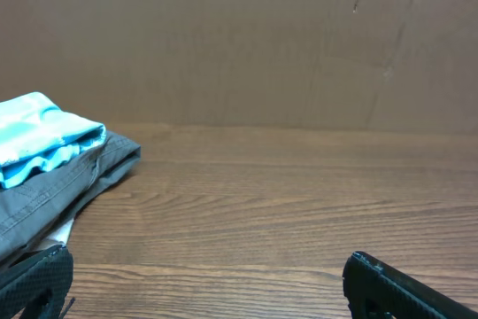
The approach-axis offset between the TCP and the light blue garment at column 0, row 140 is 22.3 centimeters.
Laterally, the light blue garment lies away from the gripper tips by 23.4 centimeters left.
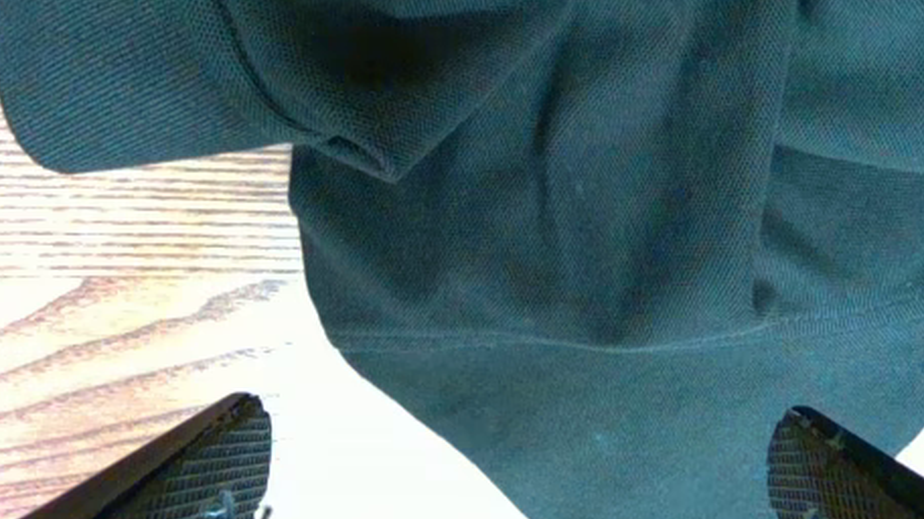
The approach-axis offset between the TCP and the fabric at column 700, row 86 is 7.3 centimeters.
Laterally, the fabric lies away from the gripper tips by 4.0 centimeters right.
